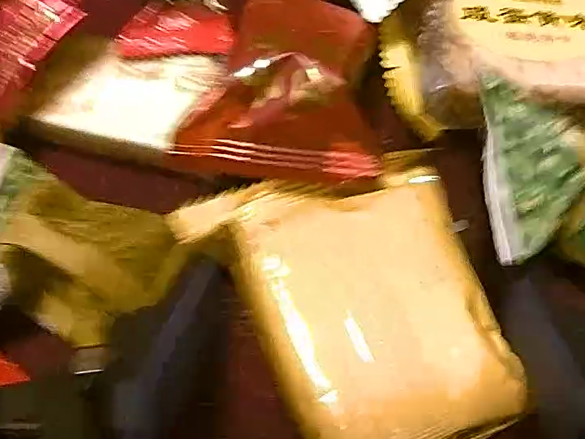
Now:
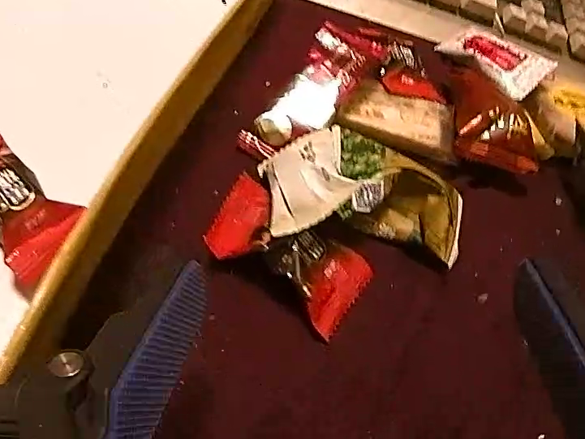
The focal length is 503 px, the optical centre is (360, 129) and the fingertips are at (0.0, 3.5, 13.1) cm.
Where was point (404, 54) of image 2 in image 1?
out of view
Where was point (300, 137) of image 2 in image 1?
out of view
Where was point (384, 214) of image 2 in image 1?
[41, 302]
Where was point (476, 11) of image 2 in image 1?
out of view
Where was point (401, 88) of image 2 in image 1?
[153, 43]
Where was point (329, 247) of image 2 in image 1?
out of view
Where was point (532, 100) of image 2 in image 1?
[413, 17]
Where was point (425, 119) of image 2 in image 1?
[171, 97]
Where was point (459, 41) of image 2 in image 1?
out of view
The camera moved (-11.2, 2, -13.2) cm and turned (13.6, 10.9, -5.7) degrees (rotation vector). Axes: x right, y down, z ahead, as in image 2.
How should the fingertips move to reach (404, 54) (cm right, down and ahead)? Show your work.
Same point in image 1: out of view, so can't triangulate
Depth by eye: about 27.9 cm
Right of the camera = (x - centre x) * depth / focal length = (404 - 360) * 27.9 / 503 = 2.4 cm
Down from the camera = (y - centre y) * depth / focal length = (54 - 129) * 27.9 / 503 = -4.2 cm
From the fingertips = (right, down, depth) - fingertips = (2.4, -4.2, 27.9) - (0.0, 3.5, 13.1) = (2.4, -7.7, 14.8) cm
If I closed now, would that point be between the fingertips? no
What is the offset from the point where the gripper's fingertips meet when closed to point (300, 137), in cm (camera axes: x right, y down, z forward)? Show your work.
Same point in image 1: out of view, so can't triangulate
Depth by eye: about 21.5 cm
Right of the camera = (x - centre x) * depth / focal length = (300 - 360) * 21.5 / 503 = -2.6 cm
Down from the camera = (y - centre y) * depth / focal length = (137 - 129) * 21.5 / 503 = 0.3 cm
From the fingertips = (right, down, depth) - fingertips = (-2.6, 0.3, 21.5) - (0.0, 3.5, 13.1) = (-2.6, -3.2, 8.4) cm
If I closed now, would that point be between the fingertips? no
